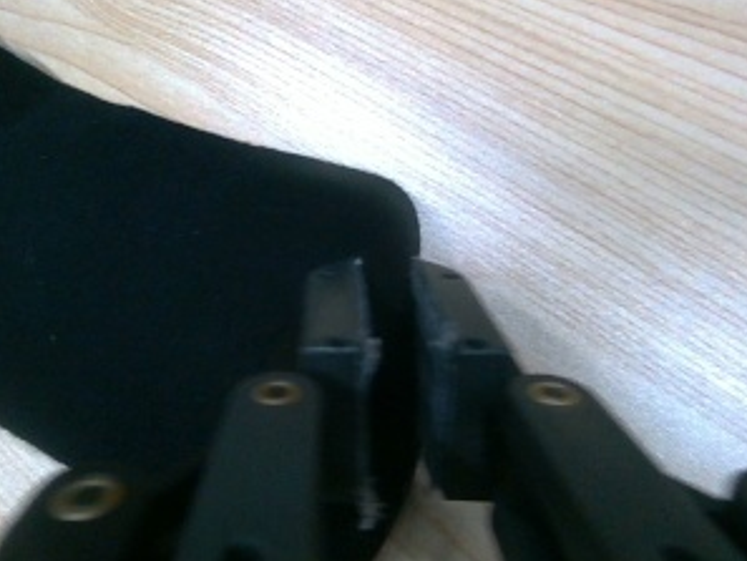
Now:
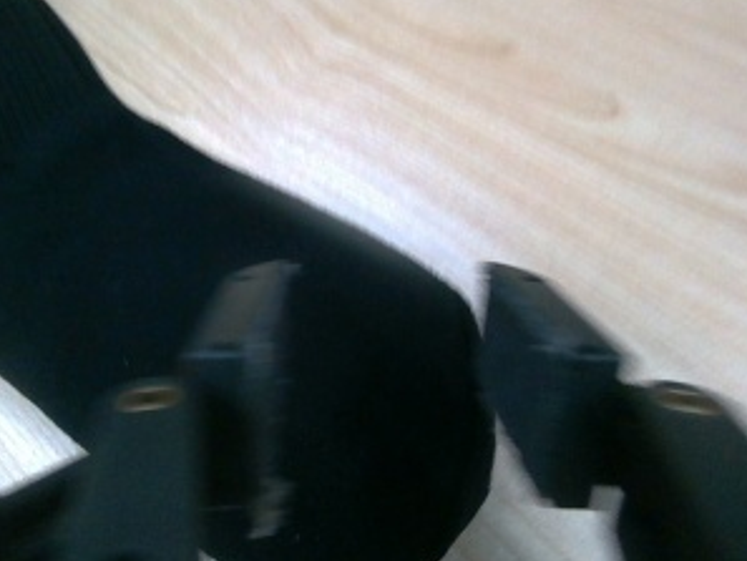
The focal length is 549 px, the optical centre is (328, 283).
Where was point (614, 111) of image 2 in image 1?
out of view
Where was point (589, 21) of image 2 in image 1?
out of view
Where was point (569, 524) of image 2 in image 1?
hidden
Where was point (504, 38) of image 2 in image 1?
out of view
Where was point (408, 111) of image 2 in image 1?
out of view
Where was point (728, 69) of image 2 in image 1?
out of view
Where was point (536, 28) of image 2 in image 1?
out of view
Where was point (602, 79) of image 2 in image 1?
out of view
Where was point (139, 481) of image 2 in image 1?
on the gripper
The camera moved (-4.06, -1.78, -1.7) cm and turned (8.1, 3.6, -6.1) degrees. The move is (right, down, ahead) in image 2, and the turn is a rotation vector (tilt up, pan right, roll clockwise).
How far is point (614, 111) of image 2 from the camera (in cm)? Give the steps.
Match in image 1: out of view, so can't triangulate
Estimated depth ≈ 17.6 cm
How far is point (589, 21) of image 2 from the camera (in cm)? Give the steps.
Match in image 1: out of view, so can't triangulate
Estimated depth ≈ 19.6 cm
